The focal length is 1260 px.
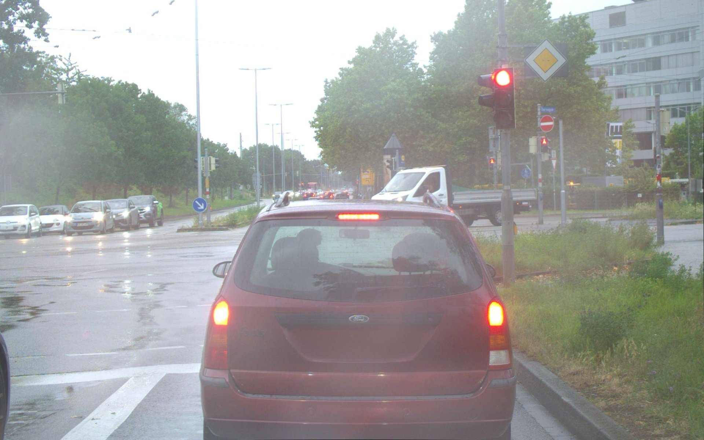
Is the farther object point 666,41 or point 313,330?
point 666,41

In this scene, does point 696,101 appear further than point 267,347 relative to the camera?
Yes

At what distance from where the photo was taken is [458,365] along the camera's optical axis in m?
6.08

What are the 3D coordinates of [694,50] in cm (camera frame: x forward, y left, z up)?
(706, -194, 92)

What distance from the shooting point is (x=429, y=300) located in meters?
6.08

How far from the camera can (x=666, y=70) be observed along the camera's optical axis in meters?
7.00

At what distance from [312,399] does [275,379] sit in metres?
0.21

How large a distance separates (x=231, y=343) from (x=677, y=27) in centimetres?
308

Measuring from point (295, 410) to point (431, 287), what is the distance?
0.88 meters

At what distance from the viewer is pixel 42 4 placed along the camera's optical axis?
215 ft

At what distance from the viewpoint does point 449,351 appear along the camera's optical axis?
6046mm

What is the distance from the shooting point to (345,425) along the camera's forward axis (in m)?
5.98

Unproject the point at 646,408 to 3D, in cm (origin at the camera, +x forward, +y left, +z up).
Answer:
(805, -190, -123)

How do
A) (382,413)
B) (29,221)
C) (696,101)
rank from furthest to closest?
(29,221), (696,101), (382,413)

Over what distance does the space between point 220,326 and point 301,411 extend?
3.31ft

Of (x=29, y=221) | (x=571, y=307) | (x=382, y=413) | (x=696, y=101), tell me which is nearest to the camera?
(x=382, y=413)

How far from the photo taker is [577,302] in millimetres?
13174

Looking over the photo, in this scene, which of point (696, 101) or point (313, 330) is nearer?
point (313, 330)

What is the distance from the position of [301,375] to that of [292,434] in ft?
0.93

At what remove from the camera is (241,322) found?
6733 millimetres

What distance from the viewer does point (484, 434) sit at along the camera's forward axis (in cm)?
600

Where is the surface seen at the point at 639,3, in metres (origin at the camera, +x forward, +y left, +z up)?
(7.00, -1.62, 1.17)

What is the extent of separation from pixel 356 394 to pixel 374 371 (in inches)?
5.4
